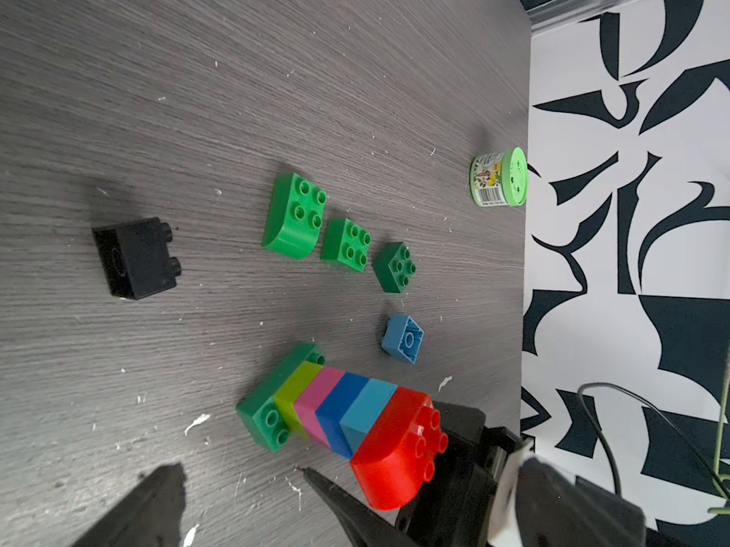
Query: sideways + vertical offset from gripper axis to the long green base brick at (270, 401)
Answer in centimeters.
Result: 4.7cm to the left / 9.0cm down
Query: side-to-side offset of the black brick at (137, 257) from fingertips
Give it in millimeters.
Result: 91mm to the left
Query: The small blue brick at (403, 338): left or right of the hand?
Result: Right
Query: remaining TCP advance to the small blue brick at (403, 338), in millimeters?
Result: Approx. 223mm
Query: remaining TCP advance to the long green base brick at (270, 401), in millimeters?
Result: Approx. 118mm
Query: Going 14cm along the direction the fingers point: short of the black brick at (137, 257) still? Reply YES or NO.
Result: NO
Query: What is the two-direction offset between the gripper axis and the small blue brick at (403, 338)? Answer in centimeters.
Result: 5.2cm to the right / 12.1cm down
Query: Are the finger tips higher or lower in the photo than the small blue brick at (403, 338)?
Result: Lower
